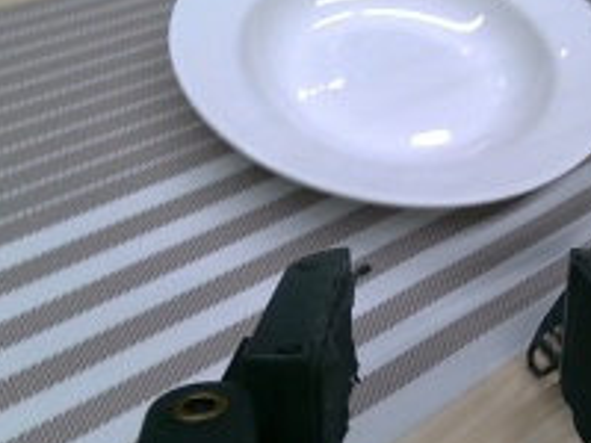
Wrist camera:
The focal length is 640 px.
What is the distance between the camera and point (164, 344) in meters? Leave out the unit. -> 0.246
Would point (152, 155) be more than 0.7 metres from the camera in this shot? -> No.
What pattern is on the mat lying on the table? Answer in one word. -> Striped
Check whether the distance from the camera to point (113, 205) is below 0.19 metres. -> No.
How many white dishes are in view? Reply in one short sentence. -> There is one white dish in view.
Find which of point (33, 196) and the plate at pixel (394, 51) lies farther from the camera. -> plate at pixel (394, 51)
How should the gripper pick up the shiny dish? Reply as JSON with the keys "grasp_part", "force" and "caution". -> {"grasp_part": "rim", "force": "gentle but firm", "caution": "keep it level, as its smooth surface may slip and it could break if dropped"}
